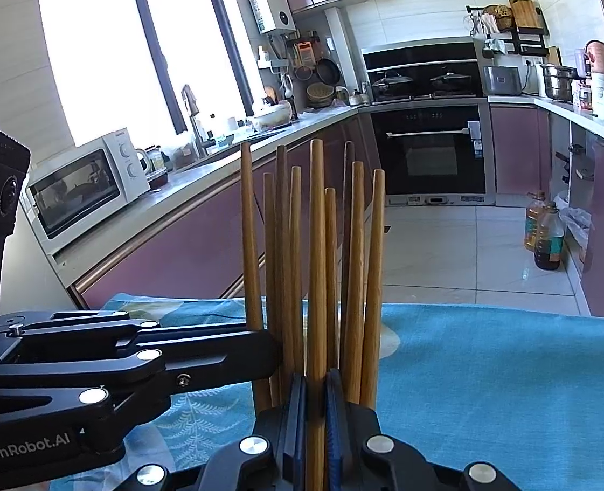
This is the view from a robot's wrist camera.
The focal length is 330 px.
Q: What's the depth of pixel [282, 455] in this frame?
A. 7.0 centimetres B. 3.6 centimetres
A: A
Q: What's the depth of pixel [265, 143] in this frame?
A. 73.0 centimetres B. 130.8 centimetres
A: B
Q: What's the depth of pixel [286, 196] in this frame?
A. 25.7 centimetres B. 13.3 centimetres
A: B
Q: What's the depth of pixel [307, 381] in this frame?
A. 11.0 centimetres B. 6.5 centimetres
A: A
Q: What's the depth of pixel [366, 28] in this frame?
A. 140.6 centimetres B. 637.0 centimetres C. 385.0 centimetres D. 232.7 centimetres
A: D
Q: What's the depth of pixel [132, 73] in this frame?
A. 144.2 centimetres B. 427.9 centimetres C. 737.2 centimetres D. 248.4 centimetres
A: A
